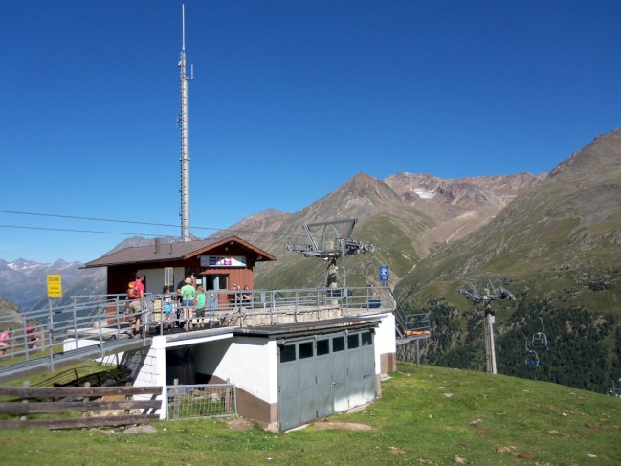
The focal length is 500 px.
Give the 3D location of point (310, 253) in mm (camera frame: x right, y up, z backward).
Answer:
(0, -1411, -34687)

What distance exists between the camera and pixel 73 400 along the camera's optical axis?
17412 millimetres

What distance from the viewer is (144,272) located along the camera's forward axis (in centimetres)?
3009

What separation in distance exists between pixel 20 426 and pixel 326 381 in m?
11.4

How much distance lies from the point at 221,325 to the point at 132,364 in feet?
12.2

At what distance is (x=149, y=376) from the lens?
1828cm

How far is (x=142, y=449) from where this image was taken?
12674 mm

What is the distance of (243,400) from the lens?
1933 centimetres

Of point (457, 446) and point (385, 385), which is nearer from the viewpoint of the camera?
point (457, 446)

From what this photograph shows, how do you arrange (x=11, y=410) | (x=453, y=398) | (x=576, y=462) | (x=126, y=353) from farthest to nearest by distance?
(x=453, y=398)
(x=126, y=353)
(x=576, y=462)
(x=11, y=410)

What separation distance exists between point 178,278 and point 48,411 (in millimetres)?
14857

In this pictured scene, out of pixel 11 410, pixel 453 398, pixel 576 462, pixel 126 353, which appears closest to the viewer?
pixel 11 410

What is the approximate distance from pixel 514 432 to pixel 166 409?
1280 cm

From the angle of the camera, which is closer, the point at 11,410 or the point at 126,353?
the point at 11,410

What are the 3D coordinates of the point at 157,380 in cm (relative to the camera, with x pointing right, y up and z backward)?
(-549, -529, -1788)

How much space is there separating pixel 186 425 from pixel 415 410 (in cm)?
1038

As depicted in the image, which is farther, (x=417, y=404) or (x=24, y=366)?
(x=417, y=404)

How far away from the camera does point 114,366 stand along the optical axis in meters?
20.8

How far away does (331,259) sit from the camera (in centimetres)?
3497

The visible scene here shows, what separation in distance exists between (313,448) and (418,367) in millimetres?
17892

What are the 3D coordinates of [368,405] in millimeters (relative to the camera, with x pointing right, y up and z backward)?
(2648, -7823, -22619)

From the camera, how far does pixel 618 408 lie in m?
23.6

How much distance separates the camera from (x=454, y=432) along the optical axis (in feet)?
60.6
